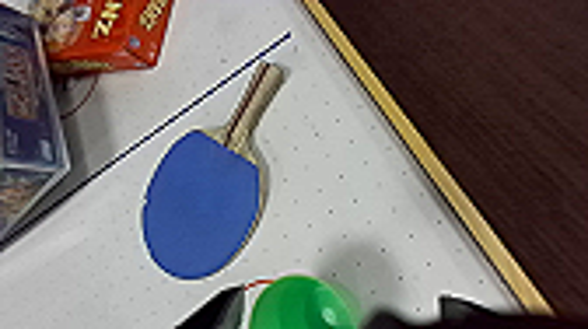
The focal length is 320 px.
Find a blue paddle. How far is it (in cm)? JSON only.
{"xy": [204, 197], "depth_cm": 30.2}
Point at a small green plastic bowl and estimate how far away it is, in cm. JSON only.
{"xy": [302, 302], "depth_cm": 24.1}
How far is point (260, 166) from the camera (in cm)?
29.4
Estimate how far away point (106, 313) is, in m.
0.334
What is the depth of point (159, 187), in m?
0.327
